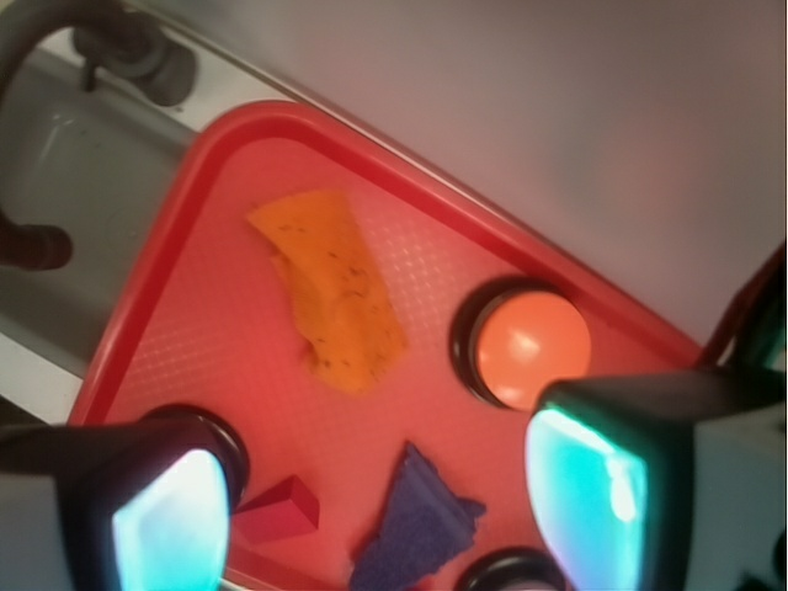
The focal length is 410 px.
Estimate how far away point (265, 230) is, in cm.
20.4
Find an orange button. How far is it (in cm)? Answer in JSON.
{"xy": [531, 349], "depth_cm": 24.2}
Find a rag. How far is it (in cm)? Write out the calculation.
Location: (330, 289)
Edges: (291, 195), (374, 384)
Size in pixels = sqrt((374 - 291)**2 + (384 - 195)**2) = 206 px
Physical size ~ 10.7 cm
Depth = focal length * physical size / size in pixels = 410 * 10.7 / 206 = 21.3 cm
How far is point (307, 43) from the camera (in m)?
0.236
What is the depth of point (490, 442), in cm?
28.1
